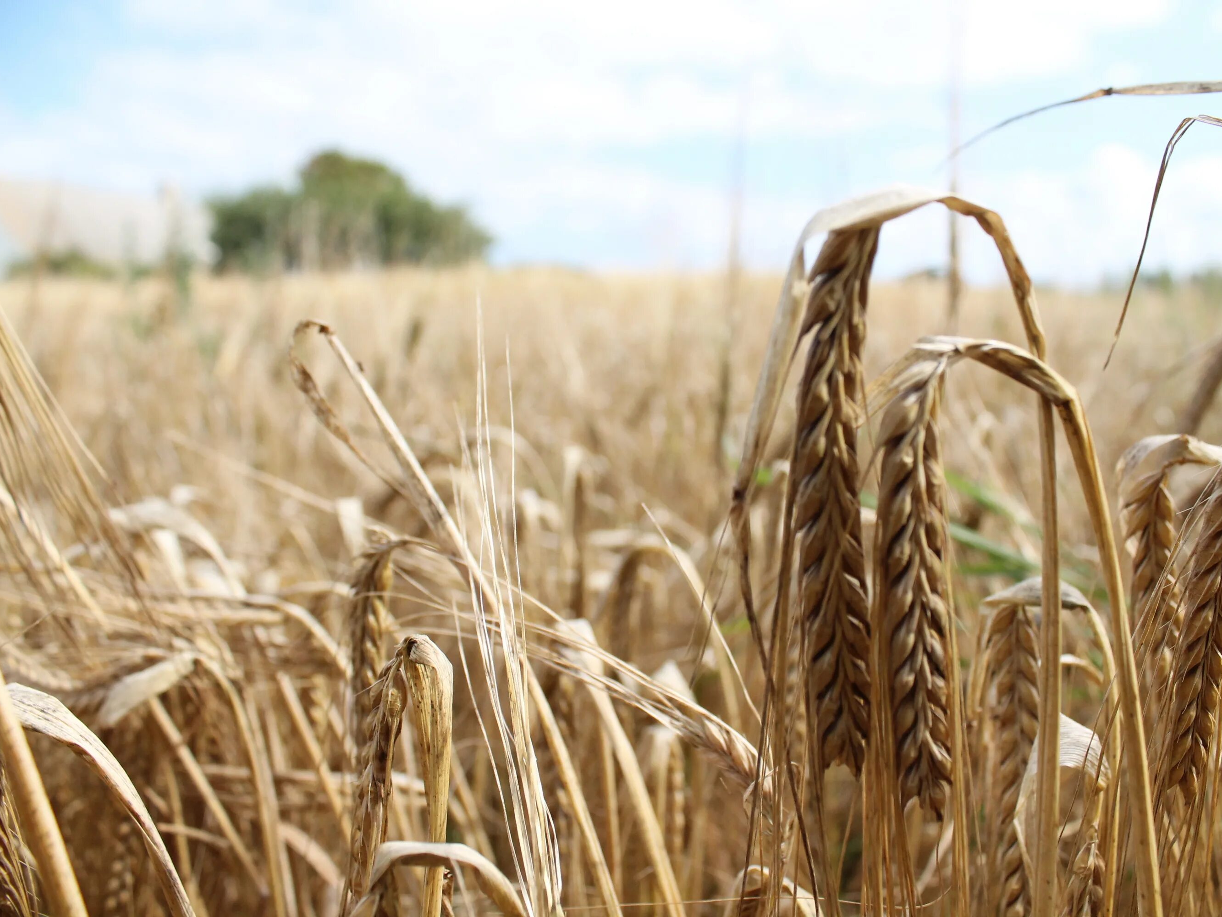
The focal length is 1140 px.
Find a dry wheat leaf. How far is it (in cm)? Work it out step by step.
Pixel: (143, 687)
Edges: (93, 720), (195, 653)
Apparent size = sqrt((195 - 93)^2 + (720 - 653)^2) = 122 px
Real size ≈ 2.9 cm
Distance = focal length * real size / apparent size = 1140 * 2.9 / 122 = 27.1 cm
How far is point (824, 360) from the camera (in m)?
0.149
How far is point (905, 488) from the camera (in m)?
0.152
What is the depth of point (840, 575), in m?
0.158
